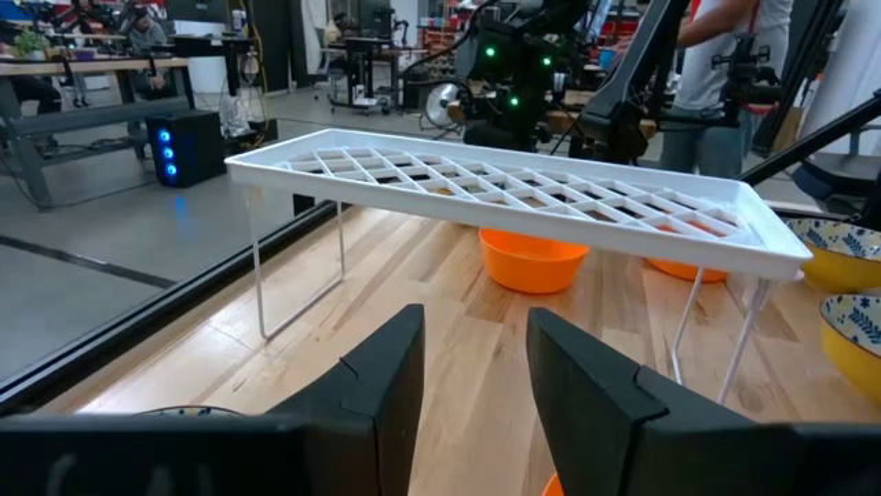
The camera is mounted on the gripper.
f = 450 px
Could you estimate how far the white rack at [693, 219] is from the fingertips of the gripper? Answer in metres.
approx. 0.227 metres
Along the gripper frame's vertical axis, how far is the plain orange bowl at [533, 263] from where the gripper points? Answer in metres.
down 0.106 metres
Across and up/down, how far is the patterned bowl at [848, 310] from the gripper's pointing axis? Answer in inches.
right 13.3 inches / down 4.8 inches
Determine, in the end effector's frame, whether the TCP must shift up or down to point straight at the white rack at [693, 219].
down
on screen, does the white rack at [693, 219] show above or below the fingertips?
above
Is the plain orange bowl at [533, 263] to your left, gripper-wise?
no
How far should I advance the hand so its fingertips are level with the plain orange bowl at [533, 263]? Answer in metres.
approx. 0.315 metres
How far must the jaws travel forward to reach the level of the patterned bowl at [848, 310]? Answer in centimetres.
approx. 24.5 centimetres
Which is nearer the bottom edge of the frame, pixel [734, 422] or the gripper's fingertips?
pixel [734, 422]
